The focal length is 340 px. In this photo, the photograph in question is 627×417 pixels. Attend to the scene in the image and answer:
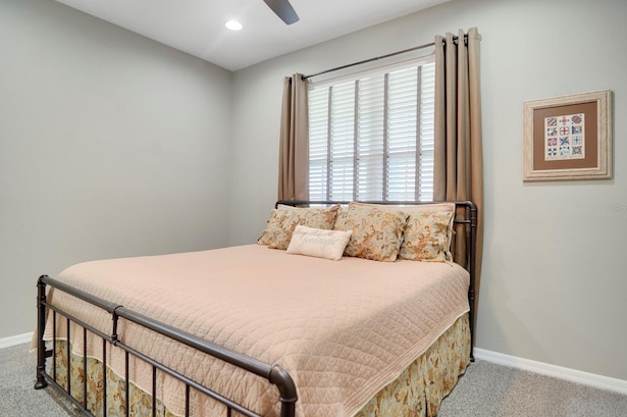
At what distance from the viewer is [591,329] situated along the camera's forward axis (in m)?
2.08

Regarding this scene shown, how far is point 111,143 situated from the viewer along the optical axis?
3.08 meters

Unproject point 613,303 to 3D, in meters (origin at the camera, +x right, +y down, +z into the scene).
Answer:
(1.82, 0.57, 2.02)

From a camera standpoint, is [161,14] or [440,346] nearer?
[440,346]

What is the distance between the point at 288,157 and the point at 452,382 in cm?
237

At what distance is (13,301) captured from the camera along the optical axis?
101 inches

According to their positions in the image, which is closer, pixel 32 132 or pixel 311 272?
pixel 311 272

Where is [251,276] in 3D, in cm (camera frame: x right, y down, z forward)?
(-31, 35, 171)

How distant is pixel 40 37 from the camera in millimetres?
2649

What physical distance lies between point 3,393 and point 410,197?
2911mm

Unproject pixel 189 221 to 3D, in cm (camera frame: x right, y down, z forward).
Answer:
(-136, 15, 371)

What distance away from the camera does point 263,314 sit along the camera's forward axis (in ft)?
3.74

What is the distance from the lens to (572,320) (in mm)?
2141

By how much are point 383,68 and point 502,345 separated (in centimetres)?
236

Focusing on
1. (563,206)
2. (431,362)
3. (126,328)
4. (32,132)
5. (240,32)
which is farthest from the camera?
(240,32)

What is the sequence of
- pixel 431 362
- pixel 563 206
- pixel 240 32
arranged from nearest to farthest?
pixel 431 362
pixel 563 206
pixel 240 32

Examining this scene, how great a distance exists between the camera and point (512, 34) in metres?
2.34

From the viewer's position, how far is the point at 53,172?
272 cm

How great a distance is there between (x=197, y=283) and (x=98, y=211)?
2029 mm

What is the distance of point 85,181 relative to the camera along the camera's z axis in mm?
2901

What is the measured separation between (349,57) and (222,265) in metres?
2.26

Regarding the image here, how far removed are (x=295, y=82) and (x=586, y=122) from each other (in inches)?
94.4

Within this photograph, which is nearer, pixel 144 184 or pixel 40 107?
pixel 40 107
